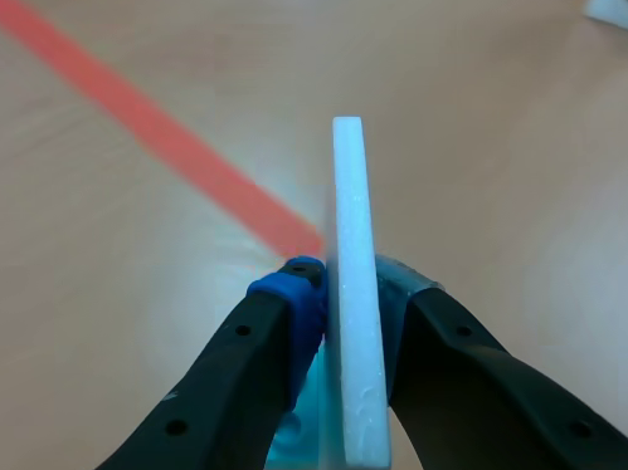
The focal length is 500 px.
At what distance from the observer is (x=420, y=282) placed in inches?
5.05

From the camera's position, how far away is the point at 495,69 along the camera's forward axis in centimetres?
26.9

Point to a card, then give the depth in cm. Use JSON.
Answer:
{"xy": [351, 321], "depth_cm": 10.7}

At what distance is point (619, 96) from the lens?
0.26m

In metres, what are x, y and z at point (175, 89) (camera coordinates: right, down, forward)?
(-0.068, -0.072, 0.244)

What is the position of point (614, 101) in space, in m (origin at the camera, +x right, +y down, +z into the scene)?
(0.154, -0.069, 0.259)

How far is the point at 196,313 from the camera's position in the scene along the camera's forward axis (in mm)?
174

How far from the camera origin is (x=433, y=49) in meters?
0.28

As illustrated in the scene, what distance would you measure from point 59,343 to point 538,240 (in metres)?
0.18

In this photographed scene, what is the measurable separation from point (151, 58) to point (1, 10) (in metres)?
0.10

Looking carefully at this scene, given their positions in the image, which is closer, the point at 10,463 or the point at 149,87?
the point at 10,463

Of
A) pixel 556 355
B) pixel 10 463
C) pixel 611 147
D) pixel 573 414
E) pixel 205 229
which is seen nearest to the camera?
pixel 573 414

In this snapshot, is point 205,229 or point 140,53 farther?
point 140,53

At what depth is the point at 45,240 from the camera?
0.617 feet

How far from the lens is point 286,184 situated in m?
0.21

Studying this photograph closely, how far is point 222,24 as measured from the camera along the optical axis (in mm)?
279

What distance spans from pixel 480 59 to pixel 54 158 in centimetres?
22.0

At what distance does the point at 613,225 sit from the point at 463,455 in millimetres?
153
